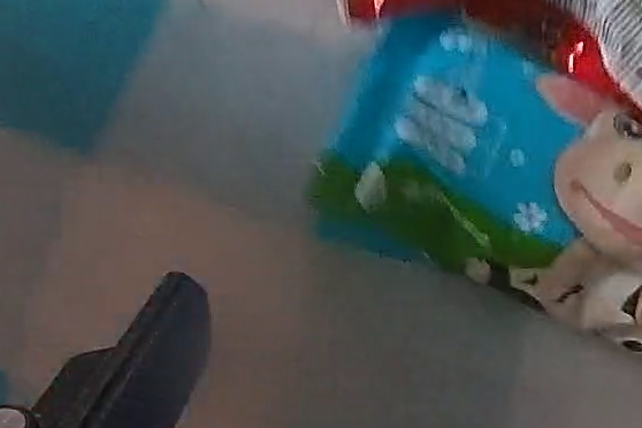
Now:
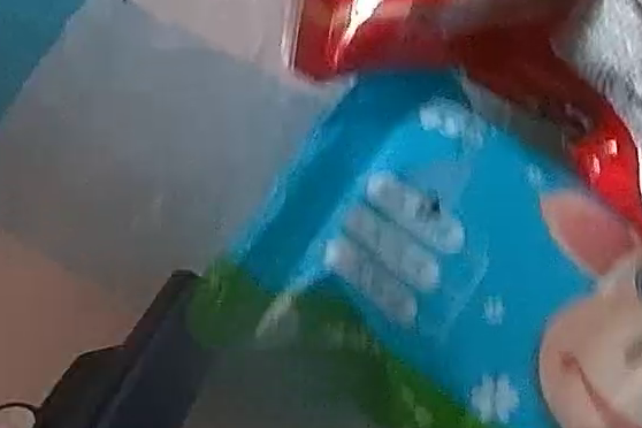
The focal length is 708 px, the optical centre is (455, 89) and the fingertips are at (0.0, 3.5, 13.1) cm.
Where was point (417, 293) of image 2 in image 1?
[462, 153]
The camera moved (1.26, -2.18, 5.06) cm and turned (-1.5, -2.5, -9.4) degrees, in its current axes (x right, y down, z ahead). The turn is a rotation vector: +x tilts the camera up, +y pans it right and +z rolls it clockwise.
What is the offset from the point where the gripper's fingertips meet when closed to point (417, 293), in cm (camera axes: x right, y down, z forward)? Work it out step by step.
In image 1: (462, 153)
Lens distortion: small
Without the rotation = (462, 153) rotated by (1.5, 2.5, 9.4) degrees = (484, 137)
Disparity in y = 137 - 293 = -156 px
Pixels from centre = 137 - 89 = 48 px
Depth = (focal length * move down - pixels from centre * move ahead) / disparity = (708 * (-2.18) - 48 * 5.06) / (-156) = (-1543.44 - 242.88) / (-156) = -1786.32 / (-156) = 11.5 cm
Right of the camera = (x - centre x) * depth / focal length = (417 - 455) * 11.5 / 708 = -0.6 cm
Down from the camera = (y - centre y) * depth / focal length = (293 - 89) * 11.5 / 708 = 3.3 cm
From the fingertips = (right, down, depth) - fingertips = (-0.6, 3.3, 11.5) - (0.0, 3.5, 13.1) = (-0.6, -0.2, -1.6) cm
Between the fingers? yes
